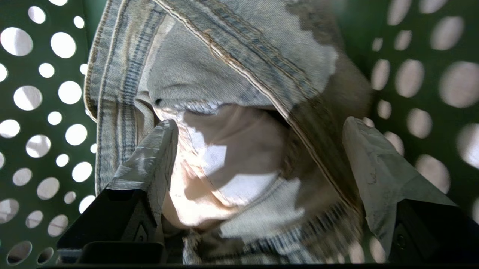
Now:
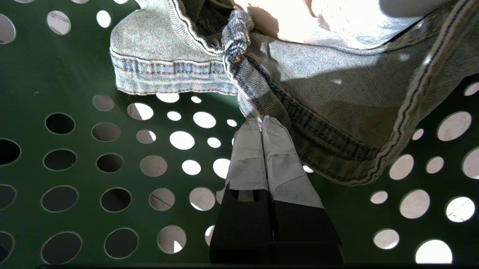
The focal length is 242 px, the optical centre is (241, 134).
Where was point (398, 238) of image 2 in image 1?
out of view
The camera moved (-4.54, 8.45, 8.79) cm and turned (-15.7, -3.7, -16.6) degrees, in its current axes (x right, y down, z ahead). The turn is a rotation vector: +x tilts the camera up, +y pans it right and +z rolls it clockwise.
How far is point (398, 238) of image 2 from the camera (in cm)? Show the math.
Match in image 1: out of view, so can't triangulate
Estimated depth: about 12.4 cm
